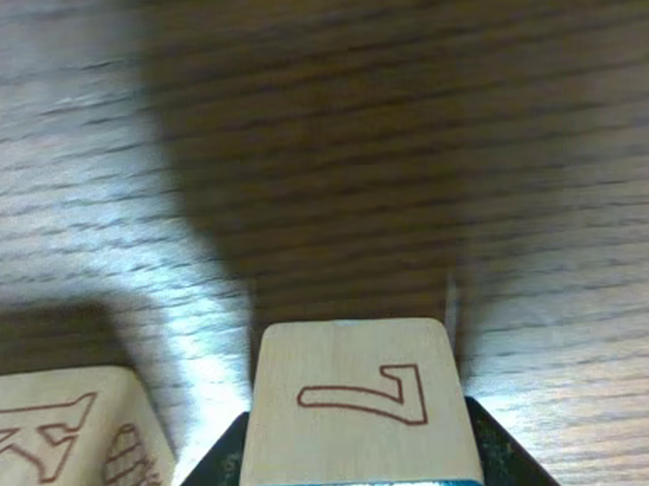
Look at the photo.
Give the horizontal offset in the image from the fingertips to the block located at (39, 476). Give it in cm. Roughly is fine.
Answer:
4 centimetres to the left
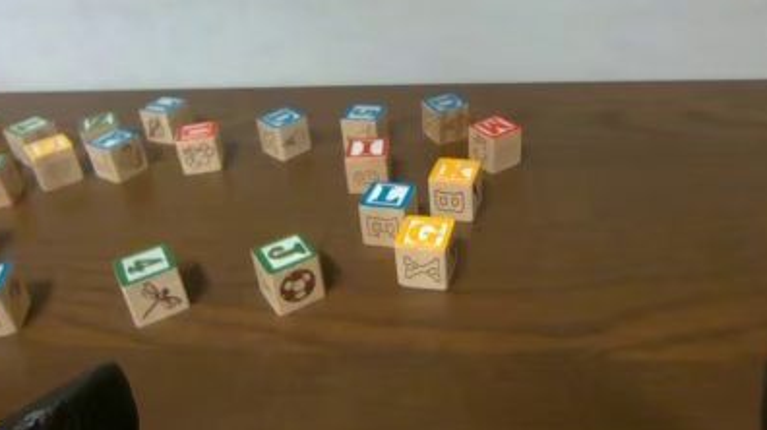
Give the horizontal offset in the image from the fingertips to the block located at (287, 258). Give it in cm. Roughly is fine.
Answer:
8 centimetres to the left
